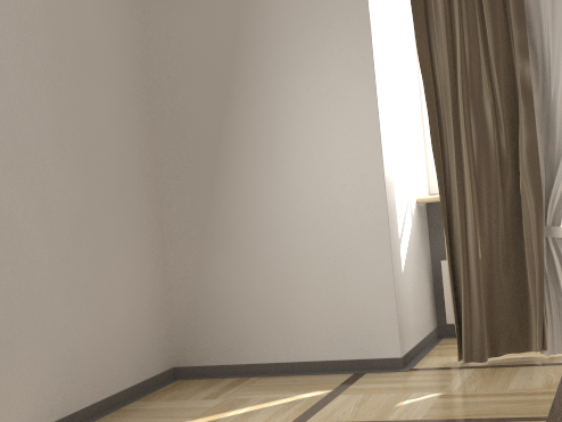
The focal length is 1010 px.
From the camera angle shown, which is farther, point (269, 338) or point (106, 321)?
point (269, 338)

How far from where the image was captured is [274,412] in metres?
4.23

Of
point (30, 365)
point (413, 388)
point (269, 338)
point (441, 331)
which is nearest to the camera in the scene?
point (30, 365)

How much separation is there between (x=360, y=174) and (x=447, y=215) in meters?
0.48

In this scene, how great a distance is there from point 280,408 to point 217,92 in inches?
65.7

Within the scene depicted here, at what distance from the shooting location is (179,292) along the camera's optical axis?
5.22 m

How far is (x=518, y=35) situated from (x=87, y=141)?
2.06m

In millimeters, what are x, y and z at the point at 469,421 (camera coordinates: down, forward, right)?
(777, 3728, 696)

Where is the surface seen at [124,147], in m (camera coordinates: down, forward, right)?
(-0.31, 4.94, -0.75)

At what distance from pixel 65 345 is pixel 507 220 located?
6.92 ft

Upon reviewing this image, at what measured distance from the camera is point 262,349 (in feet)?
16.7

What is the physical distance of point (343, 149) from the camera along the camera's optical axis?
489 centimetres

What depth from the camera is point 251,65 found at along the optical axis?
502 cm

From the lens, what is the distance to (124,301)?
4.83 meters

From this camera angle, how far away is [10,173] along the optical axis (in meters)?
4.06

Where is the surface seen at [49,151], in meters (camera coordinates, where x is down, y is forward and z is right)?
(-0.25, 4.33, -0.97)

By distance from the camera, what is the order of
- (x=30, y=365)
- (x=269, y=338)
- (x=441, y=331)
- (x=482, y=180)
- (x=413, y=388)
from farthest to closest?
(x=441, y=331) → (x=269, y=338) → (x=482, y=180) → (x=413, y=388) → (x=30, y=365)

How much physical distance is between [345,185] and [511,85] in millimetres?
934

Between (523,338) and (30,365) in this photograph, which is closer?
(30,365)

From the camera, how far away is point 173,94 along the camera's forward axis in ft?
17.0

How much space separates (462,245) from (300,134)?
954mm

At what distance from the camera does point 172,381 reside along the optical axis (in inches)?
203
